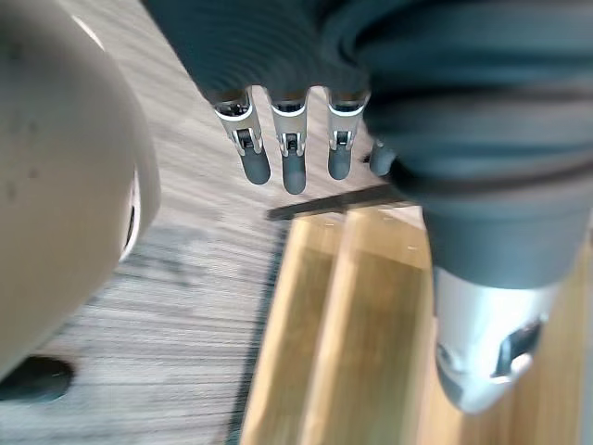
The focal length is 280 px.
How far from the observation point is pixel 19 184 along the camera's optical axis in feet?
0.402

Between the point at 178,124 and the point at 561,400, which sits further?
the point at 178,124

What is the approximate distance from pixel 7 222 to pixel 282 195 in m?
0.579

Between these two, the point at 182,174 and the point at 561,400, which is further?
the point at 182,174

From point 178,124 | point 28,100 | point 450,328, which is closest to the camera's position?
point 450,328

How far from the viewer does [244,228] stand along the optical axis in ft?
2.059

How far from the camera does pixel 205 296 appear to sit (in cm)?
56.8

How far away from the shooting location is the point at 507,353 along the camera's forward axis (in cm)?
6.3

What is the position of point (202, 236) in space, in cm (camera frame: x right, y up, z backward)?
(-20.9, -1.4, -57.1)

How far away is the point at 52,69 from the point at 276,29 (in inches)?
5.60

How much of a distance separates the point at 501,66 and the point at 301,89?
5.8 cm

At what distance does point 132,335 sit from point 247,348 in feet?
0.762

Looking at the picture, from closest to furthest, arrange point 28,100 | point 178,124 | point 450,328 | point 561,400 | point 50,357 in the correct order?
point 450,328, point 28,100, point 561,400, point 50,357, point 178,124

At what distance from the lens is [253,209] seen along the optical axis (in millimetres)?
644

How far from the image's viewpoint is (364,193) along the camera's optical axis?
36.1cm

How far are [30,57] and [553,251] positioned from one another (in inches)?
7.83

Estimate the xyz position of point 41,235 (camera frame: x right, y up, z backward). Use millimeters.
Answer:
(-131, -3, -138)

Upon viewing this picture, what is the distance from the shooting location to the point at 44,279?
0.150 metres

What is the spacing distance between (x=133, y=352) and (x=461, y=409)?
559mm

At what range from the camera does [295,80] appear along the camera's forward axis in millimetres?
79

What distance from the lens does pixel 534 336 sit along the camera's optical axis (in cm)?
6.2

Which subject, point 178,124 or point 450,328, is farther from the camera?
point 178,124

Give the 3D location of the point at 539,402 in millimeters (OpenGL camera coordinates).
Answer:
(283, -208, -329)
